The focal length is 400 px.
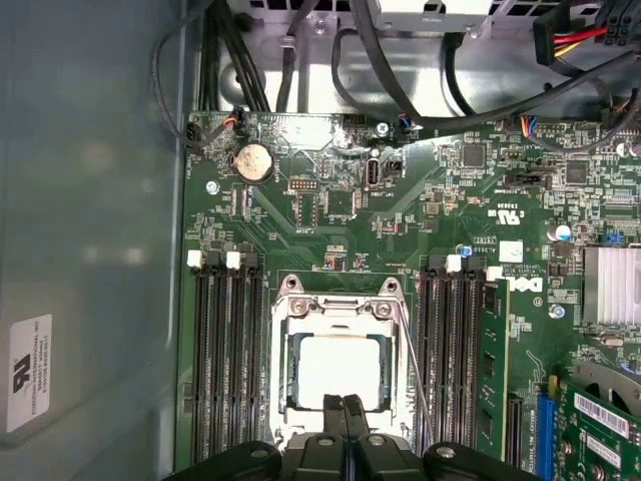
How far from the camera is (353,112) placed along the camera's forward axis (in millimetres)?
236

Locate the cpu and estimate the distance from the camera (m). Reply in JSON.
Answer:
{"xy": [336, 366], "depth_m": 0.212}

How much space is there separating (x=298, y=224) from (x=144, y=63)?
10.8 cm

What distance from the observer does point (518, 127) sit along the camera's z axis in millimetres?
222

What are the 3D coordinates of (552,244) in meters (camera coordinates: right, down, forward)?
(0.130, -0.001, 0.220)

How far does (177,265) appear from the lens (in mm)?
221

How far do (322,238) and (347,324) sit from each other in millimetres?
49

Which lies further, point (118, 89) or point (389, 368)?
point (389, 368)

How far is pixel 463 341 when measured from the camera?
0.216m

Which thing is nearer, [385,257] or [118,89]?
[118,89]

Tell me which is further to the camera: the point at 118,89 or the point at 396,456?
the point at 118,89

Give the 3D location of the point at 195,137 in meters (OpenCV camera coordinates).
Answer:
(-0.068, -0.058, 0.215)

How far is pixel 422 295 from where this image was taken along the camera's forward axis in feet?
0.716

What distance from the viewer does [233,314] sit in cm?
21.8

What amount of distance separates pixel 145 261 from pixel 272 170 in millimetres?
83

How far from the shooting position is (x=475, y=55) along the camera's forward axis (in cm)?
23.6

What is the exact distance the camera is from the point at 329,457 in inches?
3.82

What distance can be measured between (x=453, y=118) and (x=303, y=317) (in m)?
0.135
